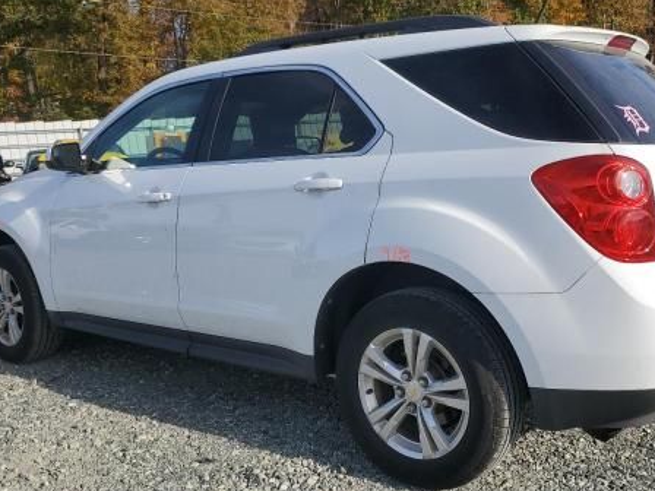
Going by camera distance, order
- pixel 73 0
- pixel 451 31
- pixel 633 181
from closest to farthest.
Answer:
pixel 633 181 < pixel 451 31 < pixel 73 0

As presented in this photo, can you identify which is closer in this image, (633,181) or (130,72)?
(633,181)

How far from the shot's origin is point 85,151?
4.63 meters

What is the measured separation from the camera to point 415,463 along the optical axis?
3066 mm

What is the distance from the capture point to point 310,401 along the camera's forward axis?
421cm

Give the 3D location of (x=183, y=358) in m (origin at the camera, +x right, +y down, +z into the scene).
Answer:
(-0.97, 0.76, 5.14)

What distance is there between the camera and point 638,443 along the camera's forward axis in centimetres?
336

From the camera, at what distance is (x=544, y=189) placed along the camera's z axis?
8.76ft

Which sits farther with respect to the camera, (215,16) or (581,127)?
(215,16)

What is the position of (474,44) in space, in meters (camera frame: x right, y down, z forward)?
(0.59, -0.81, 3.03)

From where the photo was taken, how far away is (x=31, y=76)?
36.8m

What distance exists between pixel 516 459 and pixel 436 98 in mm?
1608

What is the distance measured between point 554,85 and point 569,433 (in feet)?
5.53

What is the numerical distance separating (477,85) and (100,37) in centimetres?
3479

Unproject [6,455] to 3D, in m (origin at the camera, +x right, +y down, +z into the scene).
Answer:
(-1.55, 1.01, 3.72)

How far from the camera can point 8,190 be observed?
203 inches

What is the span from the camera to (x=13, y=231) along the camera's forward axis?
16.1 ft

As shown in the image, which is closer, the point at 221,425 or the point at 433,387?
the point at 433,387

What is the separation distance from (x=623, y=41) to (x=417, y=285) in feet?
4.65

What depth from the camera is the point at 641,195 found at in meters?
2.61

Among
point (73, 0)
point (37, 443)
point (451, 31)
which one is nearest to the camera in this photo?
point (451, 31)

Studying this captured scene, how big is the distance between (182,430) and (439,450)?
58.3 inches

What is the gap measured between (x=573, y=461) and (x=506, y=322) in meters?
0.91
